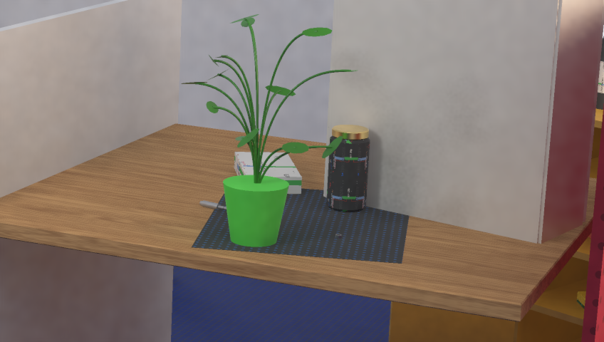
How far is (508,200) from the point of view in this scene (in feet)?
9.463

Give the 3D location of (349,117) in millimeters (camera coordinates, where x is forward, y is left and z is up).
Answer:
(3044, -87, 99)

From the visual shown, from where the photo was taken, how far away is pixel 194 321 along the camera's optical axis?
4.777 metres

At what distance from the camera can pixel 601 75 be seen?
3.919m

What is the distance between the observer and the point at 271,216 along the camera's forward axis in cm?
275.0

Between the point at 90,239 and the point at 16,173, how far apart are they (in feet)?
1.059

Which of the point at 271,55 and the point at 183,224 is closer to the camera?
the point at 183,224

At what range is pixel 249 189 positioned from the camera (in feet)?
8.952

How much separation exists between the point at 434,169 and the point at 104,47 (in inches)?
29.89

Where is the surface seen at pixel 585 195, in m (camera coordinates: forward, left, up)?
(2.990, -0.513, -0.045)

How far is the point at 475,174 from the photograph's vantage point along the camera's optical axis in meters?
2.913

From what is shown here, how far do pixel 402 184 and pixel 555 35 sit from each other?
0.415 metres

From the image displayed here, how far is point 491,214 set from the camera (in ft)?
9.545

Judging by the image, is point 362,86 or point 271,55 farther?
point 271,55

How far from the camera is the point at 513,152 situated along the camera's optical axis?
2.863 metres

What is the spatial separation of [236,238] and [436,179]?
0.412 meters
